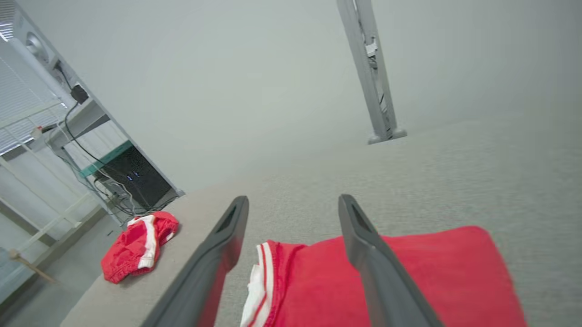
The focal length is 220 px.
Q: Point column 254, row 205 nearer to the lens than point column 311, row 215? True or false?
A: False
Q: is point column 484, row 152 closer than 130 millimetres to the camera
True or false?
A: False
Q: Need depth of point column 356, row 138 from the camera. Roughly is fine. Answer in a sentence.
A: The z-distance from the camera to point column 356, row 138 is 693 millimetres.
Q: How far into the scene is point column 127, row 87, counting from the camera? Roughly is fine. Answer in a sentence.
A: Point column 127, row 87 sits 779 millimetres from the camera.
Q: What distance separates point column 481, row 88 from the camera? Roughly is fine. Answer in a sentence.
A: Point column 481, row 88 has a depth from the camera of 512 millimetres.
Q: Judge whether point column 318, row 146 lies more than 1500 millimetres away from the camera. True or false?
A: False
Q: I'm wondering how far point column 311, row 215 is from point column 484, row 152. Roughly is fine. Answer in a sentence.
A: The straight-line distance between point column 484, row 152 and point column 311, row 215 is 231 millimetres.
